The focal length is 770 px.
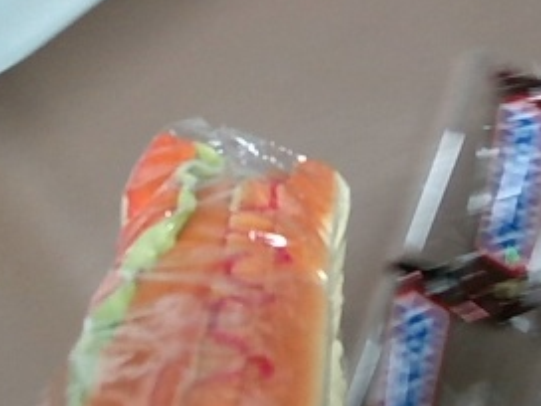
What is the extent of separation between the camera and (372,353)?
0.47 meters

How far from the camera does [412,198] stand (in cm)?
47.8

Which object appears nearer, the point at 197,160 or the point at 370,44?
the point at 197,160

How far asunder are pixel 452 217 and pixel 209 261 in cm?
37.3

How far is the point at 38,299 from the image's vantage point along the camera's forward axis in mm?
513

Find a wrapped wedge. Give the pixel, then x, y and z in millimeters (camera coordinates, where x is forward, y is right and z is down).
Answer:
(221, 347), at (103, -6, 19)

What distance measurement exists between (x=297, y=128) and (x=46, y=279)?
7.61 inches

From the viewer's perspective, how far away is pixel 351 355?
474mm

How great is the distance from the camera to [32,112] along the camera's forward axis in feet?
1.71

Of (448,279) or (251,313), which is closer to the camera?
(251,313)

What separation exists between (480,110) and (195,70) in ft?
0.61

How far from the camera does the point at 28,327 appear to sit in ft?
1.68

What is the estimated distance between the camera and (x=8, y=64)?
52.6 cm

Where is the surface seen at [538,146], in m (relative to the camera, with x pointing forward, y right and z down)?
(0.446, 0.156, -0.034)

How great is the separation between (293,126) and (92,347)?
0.40 metres

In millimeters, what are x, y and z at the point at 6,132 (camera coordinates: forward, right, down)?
(525, -182, -49)

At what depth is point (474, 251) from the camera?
17.63 inches

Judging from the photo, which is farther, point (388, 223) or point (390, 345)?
point (388, 223)
